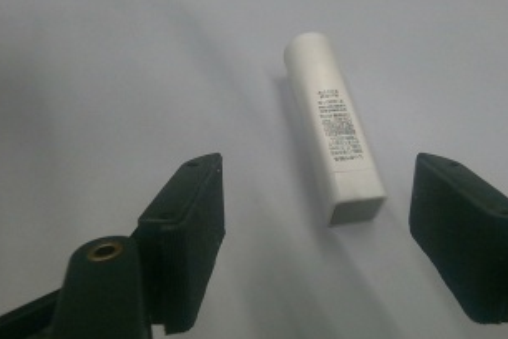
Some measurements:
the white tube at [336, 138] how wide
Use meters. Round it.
0.02 meters.
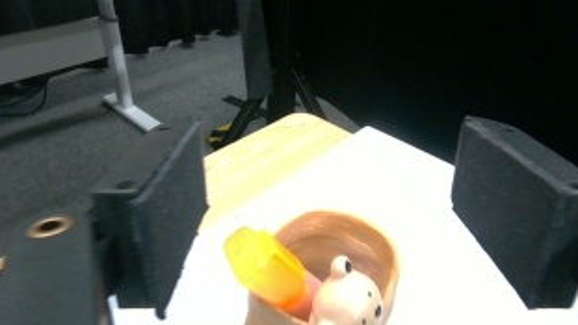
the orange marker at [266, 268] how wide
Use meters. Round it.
0.02 meters.
